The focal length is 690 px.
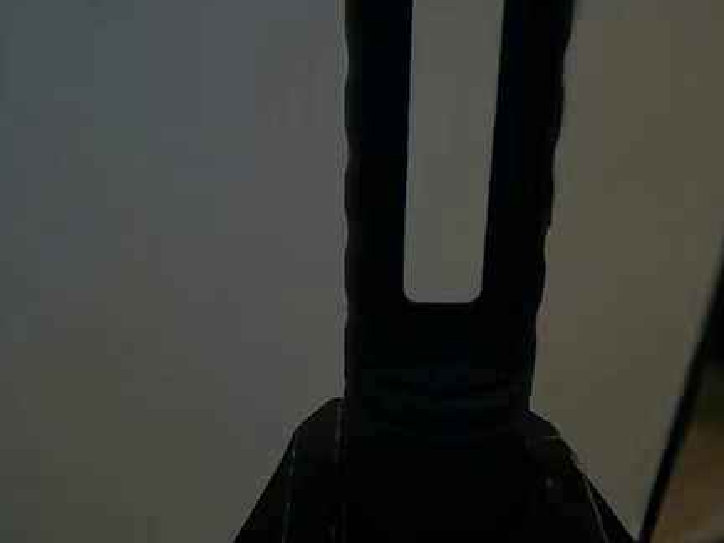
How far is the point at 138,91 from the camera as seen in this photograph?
47.8cm

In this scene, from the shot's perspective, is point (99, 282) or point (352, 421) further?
point (99, 282)

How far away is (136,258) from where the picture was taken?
0.522 m

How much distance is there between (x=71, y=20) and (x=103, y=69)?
0.034 m

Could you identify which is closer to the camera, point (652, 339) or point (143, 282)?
point (143, 282)

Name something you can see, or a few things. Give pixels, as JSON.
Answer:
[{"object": "black slotted grip", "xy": [458, 247]}]

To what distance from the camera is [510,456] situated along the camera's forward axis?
77mm

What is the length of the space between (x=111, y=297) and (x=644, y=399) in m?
0.641

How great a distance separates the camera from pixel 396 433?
0.246 ft

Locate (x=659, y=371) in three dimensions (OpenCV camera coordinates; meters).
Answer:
(0.367, 0.123, 0.828)

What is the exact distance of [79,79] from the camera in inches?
18.18

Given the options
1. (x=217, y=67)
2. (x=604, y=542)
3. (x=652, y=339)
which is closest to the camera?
(x=604, y=542)

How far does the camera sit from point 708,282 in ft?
2.657

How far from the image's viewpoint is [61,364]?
530 mm

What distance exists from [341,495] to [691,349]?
87.3 centimetres

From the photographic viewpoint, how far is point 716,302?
82.9 centimetres

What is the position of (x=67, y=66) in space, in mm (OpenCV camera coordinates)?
(-193, -134, 456)
